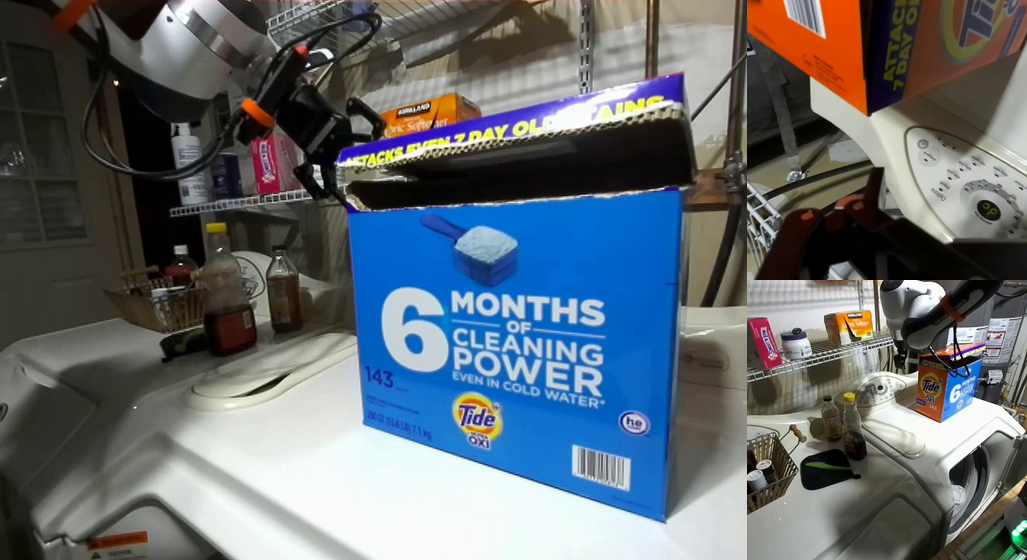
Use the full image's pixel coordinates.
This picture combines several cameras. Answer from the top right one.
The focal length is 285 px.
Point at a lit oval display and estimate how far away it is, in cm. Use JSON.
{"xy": [988, 210], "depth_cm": 39.3}
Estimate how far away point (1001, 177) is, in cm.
41.6
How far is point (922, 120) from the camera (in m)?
0.486
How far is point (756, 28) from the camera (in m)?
0.239
